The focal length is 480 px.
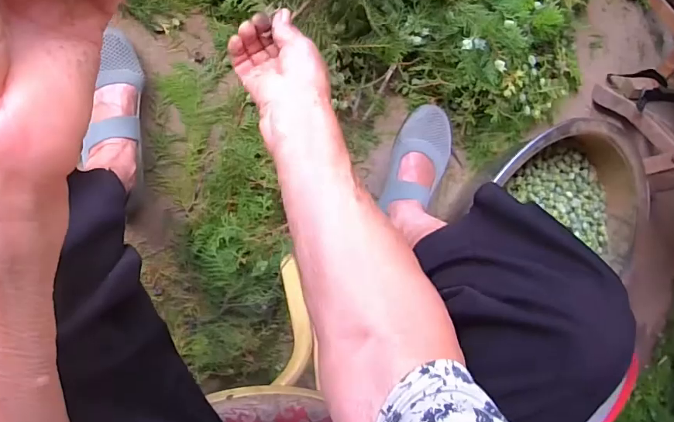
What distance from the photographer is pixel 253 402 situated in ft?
1.40

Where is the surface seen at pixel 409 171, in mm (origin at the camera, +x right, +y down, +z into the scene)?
(101, -52, 652)

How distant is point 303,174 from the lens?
0.35 metres

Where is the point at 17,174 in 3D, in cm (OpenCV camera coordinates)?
(-8.6, -0.8, 10.8)

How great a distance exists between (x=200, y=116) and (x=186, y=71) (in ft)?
0.20

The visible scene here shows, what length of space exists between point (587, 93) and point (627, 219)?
0.24m

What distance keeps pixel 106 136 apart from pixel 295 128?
27.5 centimetres

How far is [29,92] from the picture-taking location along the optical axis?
107 millimetres

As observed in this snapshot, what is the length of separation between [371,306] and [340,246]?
0.04 m

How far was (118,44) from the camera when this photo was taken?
0.51 metres

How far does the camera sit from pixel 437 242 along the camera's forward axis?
530 mm

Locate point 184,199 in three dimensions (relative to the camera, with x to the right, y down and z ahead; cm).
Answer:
(-20.4, -1.4, 61.7)

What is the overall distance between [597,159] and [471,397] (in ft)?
2.10

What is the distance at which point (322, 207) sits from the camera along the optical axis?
0.34 metres

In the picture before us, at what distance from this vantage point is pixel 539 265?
0.39 metres

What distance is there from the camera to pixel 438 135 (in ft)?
2.20

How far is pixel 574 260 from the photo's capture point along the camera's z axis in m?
0.37
